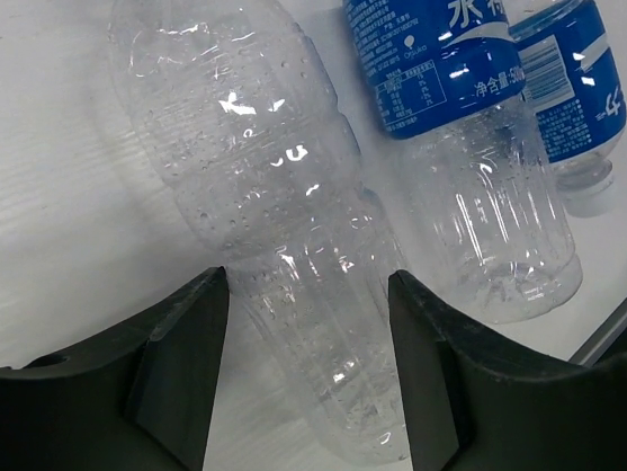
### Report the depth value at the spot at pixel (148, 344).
9 cm.

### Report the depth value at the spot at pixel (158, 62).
14 cm.

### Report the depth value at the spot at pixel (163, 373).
9 cm.

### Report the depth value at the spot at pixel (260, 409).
18 cm.

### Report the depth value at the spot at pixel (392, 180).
22 cm.

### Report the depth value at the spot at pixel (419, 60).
16 cm.

